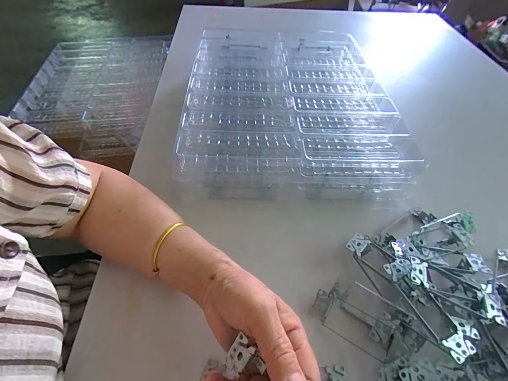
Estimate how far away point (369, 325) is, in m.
0.288
